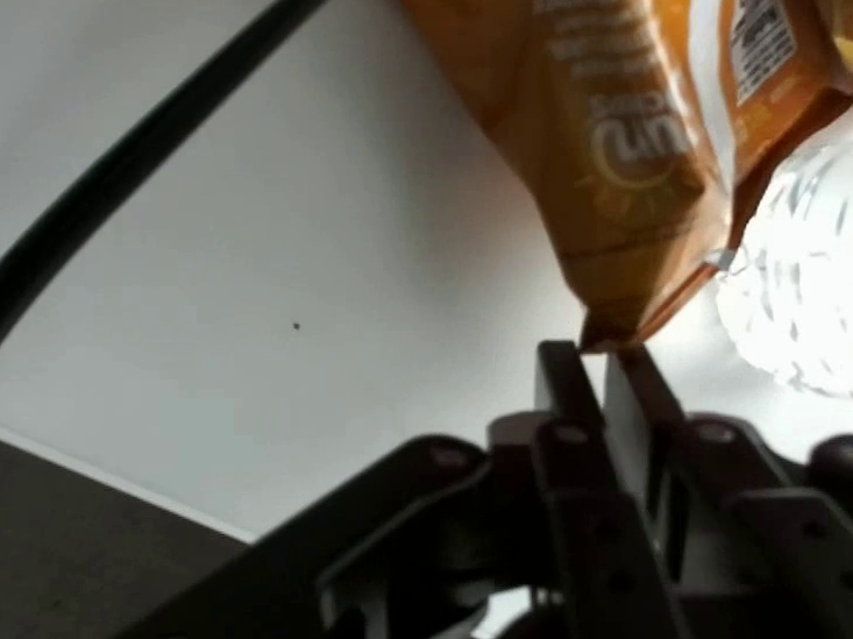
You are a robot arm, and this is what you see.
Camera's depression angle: 61°
